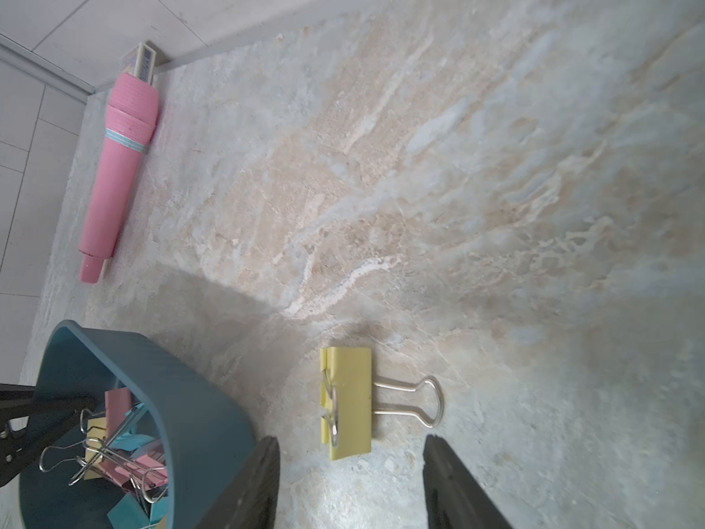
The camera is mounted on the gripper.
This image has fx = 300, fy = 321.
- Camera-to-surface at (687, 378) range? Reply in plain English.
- In camera coordinates, the surface at (687, 378) has a depth of 10.4 centimetres.
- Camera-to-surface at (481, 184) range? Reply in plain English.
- In camera coordinates, the surface at (481, 184) has a depth of 15.4 centimetres.
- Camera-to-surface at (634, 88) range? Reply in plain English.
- In camera coordinates, the surface at (634, 88) has a depth of 12.7 centimetres.
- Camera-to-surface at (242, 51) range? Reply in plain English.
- In camera coordinates, the surface at (242, 51) has a depth of 29.6 centimetres.
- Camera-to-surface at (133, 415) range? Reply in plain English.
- In camera coordinates, the surface at (133, 415) has a depth of 27.4 centimetres.
